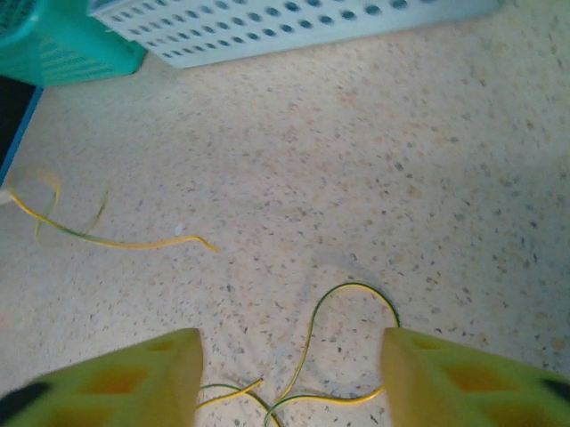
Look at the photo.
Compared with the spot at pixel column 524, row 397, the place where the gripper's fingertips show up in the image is higher.
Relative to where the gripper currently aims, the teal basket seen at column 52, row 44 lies 22.1 cm to the left and 7.4 cm up.
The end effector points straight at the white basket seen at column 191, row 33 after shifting 7.3 cm to the left and 8.1 cm up.
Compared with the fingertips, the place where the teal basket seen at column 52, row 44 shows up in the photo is higher.
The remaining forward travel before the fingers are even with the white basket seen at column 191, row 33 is 22.3 cm.
